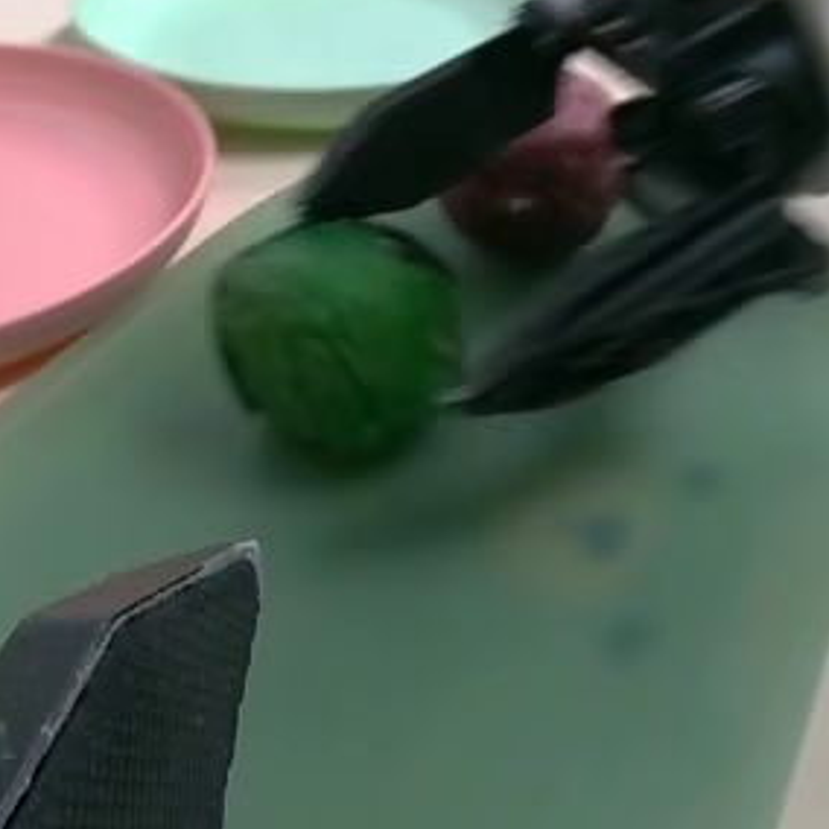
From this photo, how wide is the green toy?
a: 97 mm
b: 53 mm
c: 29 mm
b: 53 mm

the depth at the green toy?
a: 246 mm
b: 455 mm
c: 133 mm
a: 246 mm

